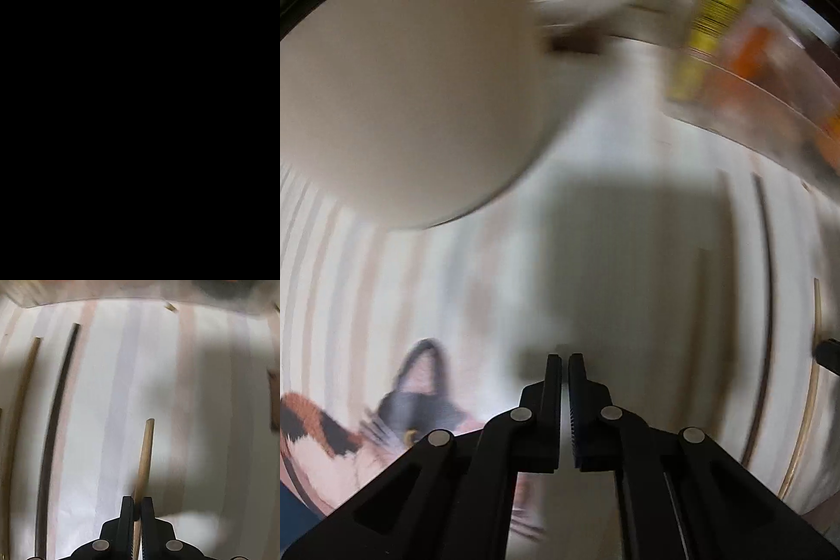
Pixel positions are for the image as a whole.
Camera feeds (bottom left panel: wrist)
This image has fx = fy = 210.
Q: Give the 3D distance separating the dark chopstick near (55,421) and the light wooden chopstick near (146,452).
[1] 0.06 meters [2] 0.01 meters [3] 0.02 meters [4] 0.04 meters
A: [1]
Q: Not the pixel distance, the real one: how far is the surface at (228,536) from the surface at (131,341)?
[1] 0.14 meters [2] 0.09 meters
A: [1]
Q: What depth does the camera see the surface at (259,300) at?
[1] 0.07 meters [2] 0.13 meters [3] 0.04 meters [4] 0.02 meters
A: [2]
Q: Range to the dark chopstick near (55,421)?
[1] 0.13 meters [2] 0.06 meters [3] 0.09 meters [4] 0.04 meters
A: [1]
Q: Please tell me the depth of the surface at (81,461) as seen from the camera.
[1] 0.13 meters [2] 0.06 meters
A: [1]
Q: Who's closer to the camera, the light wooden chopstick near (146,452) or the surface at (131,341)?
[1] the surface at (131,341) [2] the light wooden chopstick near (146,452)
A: [2]
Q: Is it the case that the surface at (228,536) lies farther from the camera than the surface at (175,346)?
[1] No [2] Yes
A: [1]
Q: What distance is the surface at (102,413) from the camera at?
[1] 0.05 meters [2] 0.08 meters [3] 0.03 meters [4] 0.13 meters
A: [4]
